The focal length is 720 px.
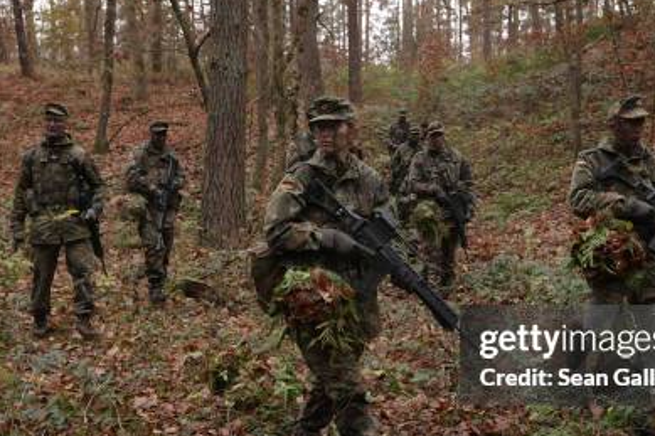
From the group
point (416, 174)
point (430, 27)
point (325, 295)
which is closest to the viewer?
point (325, 295)

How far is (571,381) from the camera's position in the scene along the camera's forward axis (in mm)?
5791

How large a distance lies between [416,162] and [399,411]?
5.41 m

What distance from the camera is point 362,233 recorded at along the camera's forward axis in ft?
15.2

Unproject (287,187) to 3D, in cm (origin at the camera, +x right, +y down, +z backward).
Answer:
(-25, -19, -458)

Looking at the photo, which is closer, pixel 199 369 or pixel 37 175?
pixel 199 369

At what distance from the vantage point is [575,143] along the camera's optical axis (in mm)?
17675

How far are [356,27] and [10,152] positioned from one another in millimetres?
11964

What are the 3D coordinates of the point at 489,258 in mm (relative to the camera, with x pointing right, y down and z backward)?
(2721, 680, -11961)

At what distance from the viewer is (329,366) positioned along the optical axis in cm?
447

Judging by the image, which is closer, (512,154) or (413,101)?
(512,154)

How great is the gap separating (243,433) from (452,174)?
20.2 feet

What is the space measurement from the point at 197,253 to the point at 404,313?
4312 mm

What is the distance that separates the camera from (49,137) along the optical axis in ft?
27.5

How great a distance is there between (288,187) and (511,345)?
9.51ft

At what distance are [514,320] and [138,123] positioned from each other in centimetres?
1920

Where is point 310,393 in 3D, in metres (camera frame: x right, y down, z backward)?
(-0.11, 1.17, -4.79)

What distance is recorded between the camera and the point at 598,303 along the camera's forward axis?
220 inches

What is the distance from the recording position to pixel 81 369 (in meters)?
6.11

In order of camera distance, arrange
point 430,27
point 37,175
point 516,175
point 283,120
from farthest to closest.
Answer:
point 430,27 → point 516,175 → point 283,120 → point 37,175

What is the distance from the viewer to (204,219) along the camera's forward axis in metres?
12.1

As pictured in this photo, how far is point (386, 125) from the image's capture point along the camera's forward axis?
919 inches
